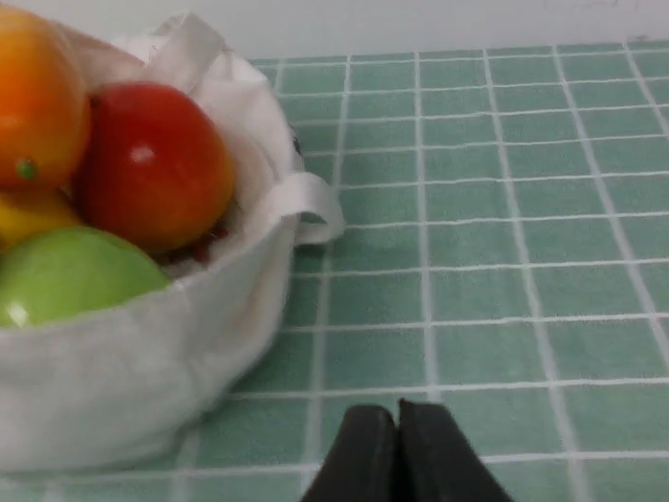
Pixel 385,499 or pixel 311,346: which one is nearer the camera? pixel 385,499
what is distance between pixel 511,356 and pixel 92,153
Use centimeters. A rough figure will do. 18 cm
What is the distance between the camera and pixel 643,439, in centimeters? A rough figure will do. 31 cm
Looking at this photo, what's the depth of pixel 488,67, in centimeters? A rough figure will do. 54 cm
